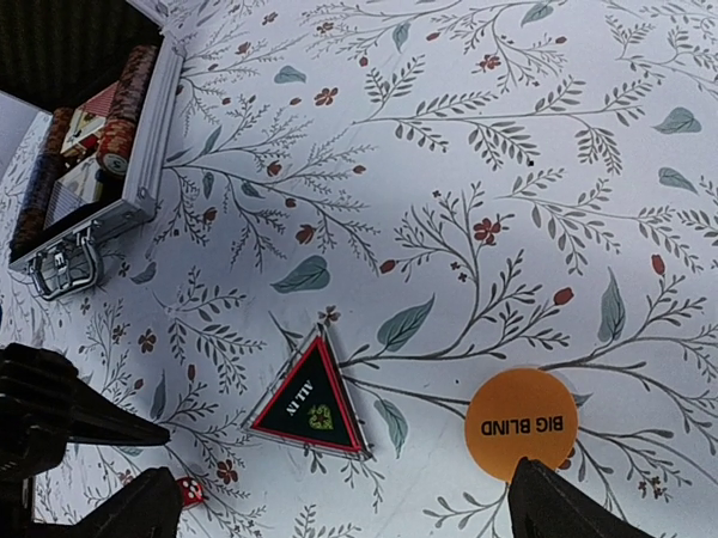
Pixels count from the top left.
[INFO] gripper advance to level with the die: 6.6cm
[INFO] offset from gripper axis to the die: 8.0cm left; 9.9cm down
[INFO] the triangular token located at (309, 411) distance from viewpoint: 18.8cm
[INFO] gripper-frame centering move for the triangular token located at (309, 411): 1.4cm left; 4.8cm down
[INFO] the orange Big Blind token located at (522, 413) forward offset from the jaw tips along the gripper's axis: 5.2cm
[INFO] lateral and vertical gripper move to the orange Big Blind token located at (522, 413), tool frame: 7.5cm right; 2.5cm down
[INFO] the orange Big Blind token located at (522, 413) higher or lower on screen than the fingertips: higher
